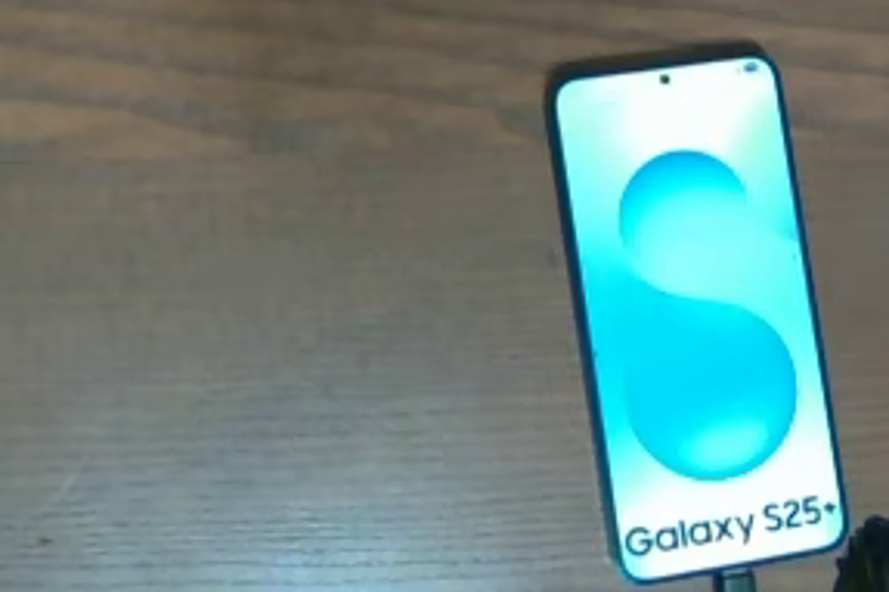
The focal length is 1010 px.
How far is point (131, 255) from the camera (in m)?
0.30
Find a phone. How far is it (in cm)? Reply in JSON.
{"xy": [673, 141], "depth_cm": 31.2}
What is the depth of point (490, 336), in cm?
31.2
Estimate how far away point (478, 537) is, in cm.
30.8
